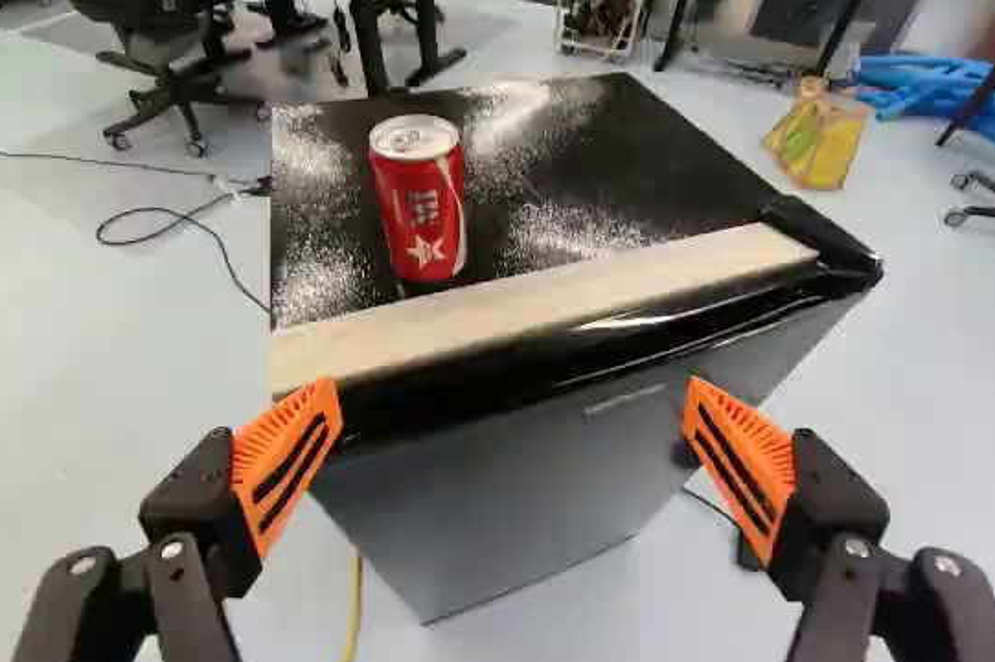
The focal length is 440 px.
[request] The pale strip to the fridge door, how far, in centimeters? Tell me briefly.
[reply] ~17.9 cm
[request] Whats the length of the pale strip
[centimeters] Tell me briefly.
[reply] Approximately 42.2 cm.
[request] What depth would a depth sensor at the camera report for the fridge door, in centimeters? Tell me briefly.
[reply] Depth: 39.6 cm.
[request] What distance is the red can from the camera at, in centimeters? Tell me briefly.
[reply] Close to 28.2 cm.
